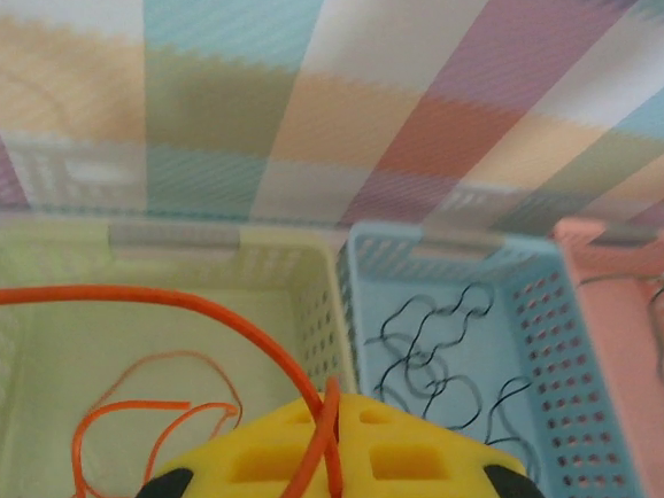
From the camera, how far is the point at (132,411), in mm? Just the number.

303

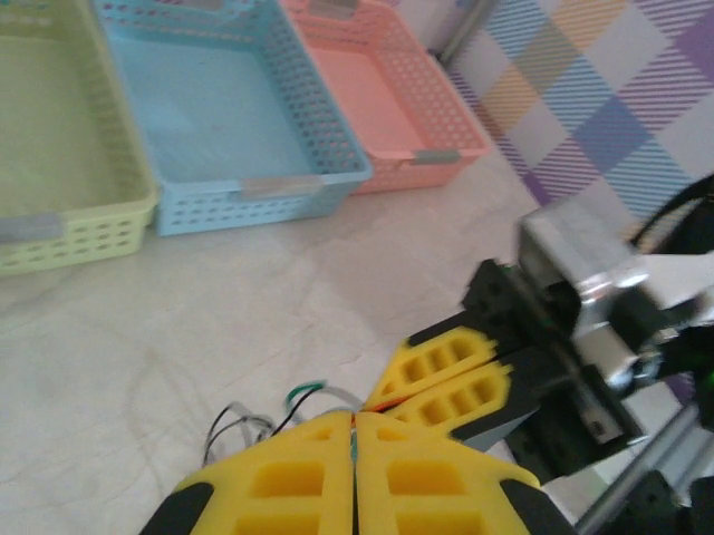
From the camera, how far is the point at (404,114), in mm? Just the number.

660

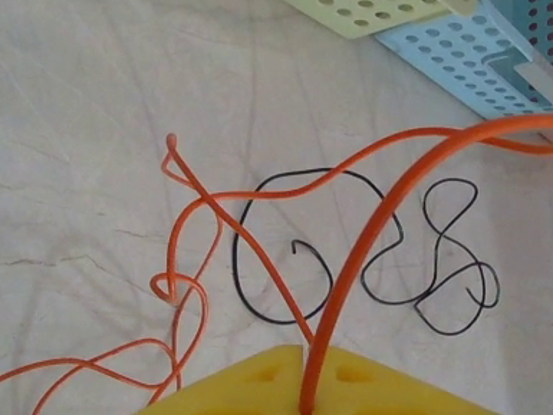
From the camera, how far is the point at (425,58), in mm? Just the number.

363

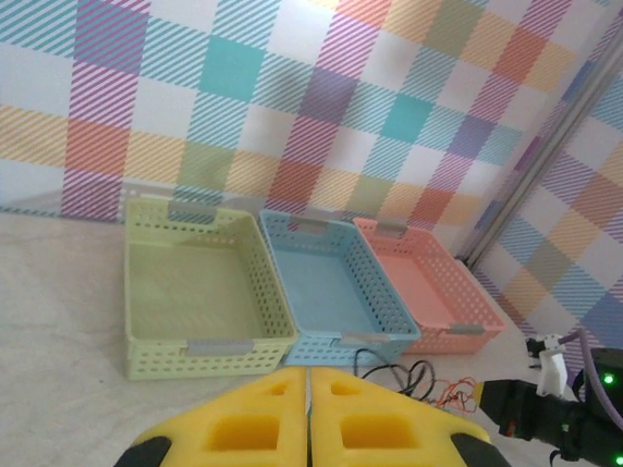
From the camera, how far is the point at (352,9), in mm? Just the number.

664

